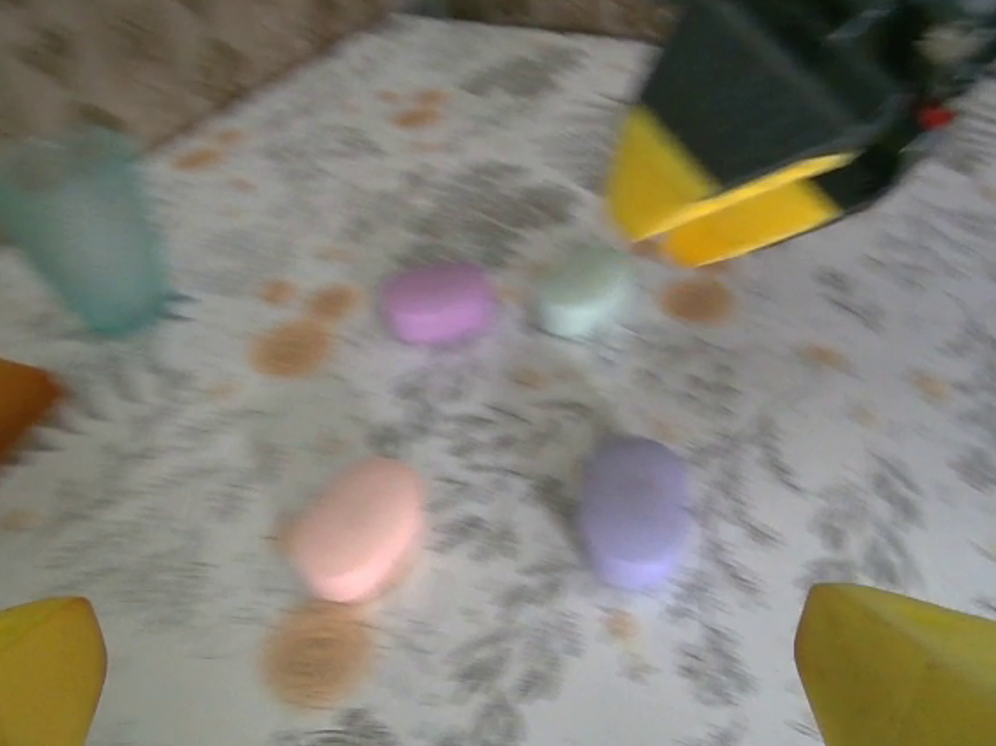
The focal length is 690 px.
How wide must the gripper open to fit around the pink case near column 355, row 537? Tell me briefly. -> 2.3 inches, roughly.
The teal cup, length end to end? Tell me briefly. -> Roughly 4.3 inches.
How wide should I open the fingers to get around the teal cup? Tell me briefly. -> I'd put it at 2.5 inches.
